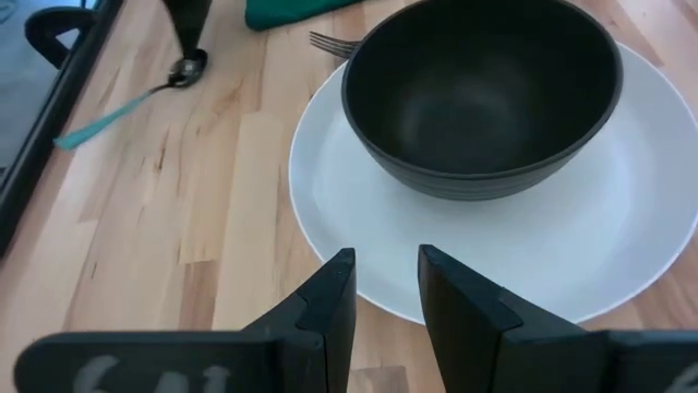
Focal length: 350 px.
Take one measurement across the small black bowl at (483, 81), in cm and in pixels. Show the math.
Actual span ≈ 14.0 cm
Edge pixels: (343, 99), (617, 99)
Span in the image = 617 - 343 = 274 px
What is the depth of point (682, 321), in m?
0.187
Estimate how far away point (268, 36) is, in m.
0.400
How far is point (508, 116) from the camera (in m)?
0.252
